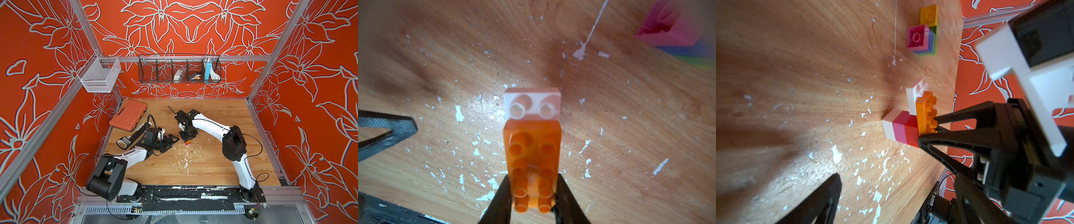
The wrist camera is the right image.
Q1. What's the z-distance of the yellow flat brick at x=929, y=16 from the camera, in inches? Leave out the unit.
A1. 9.3

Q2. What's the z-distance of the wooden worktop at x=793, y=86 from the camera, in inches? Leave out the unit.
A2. 3.6

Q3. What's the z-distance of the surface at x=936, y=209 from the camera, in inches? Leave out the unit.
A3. 17.5

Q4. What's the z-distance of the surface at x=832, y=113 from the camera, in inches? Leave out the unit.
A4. 4.7

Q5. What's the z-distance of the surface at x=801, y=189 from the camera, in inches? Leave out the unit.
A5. 4.1

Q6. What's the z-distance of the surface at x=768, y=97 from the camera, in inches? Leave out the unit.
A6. 3.2

